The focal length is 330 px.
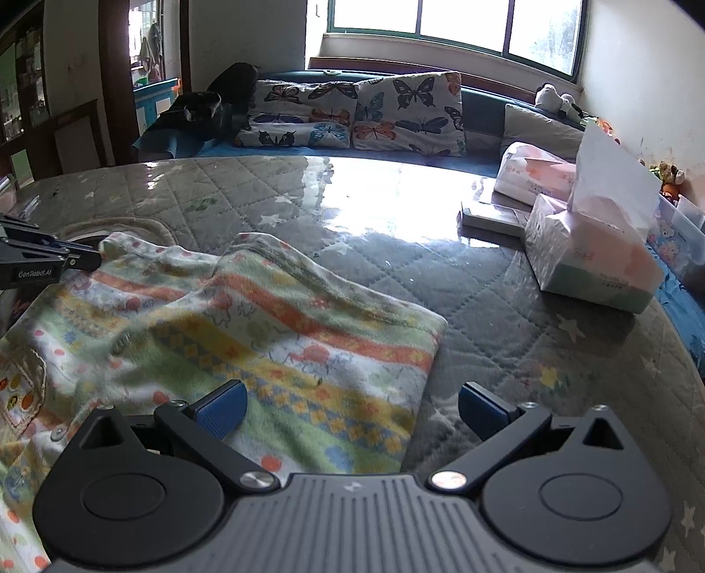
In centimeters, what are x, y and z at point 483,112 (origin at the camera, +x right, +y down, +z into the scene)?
(72.0, -105.5, 146.8)

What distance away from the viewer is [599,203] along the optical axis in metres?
0.213

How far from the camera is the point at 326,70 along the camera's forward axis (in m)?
1.555

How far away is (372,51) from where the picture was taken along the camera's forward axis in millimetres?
1859

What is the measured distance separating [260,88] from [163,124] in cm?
60.9

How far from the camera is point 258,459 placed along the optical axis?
128 millimetres

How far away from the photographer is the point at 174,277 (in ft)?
0.710

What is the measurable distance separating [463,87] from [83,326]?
2.018 m

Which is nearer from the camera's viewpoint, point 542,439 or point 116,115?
point 542,439

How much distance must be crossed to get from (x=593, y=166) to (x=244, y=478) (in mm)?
303

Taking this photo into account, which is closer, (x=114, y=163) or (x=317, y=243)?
(x=317, y=243)

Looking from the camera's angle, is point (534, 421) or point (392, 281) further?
point (392, 281)

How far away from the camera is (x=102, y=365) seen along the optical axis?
0.138 metres

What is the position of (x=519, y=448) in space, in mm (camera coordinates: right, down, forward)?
(41, 35, 67)

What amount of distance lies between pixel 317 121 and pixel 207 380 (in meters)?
1.647

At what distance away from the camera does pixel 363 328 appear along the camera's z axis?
0.193 metres

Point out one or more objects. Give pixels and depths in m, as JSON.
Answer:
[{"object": "quilted grey table cover", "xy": [507, 309], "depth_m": 0.218}, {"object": "small patterned garment", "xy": [273, 335], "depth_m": 0.180}, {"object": "flat book", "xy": [489, 218], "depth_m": 0.295}, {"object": "pink tissue pack", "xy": [536, 174], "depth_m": 0.333}, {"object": "tissue box", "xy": [595, 260], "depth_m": 0.201}]

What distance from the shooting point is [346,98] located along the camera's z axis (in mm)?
1442
